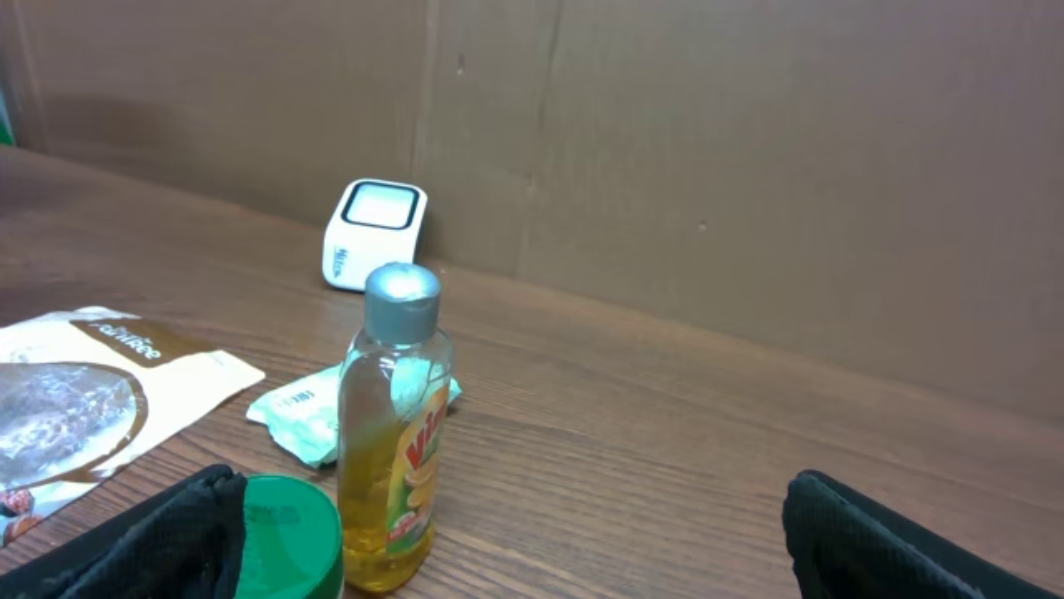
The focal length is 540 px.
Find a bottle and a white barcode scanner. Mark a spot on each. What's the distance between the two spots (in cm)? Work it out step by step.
Bottle: pixel (396, 365), depth ≈ 22.4 cm
White barcode scanner: pixel (374, 225), depth ≈ 54.9 cm
Difference in the image plane ≈ 14.2 cm
Depth difference = 54.9 - 22.4 = 32.5 cm
Total distance = √(difference in the image plane² + depth difference²) = √(14.2² + 32.5²) = 35.5 cm
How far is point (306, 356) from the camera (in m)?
0.439
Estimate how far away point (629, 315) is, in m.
0.615
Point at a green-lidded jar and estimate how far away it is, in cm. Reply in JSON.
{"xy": [293, 563], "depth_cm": 18.7}
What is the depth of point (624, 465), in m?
0.384
